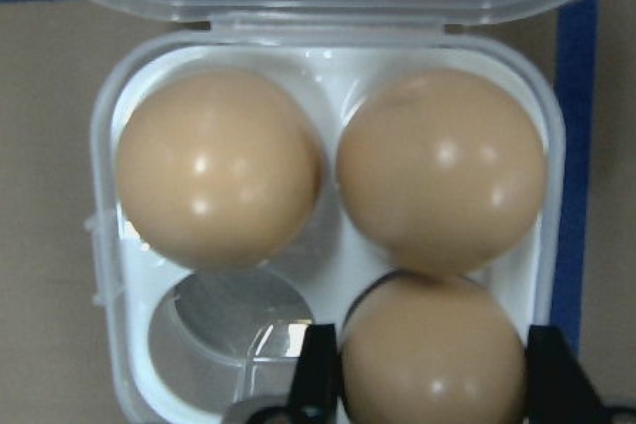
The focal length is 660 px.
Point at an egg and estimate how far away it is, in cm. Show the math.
Location: (217, 156)
Edges: (115, 169), (320, 169)
Span in pixels = 320 − 115 = 205 px
Real span ≈ 4.0 cm
Depth = focal length × real span / span in pixels = 660 × 4.0 / 205 = 12.9 cm
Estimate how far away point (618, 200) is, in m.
0.180
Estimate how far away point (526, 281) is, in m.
0.159
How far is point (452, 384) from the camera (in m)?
0.125
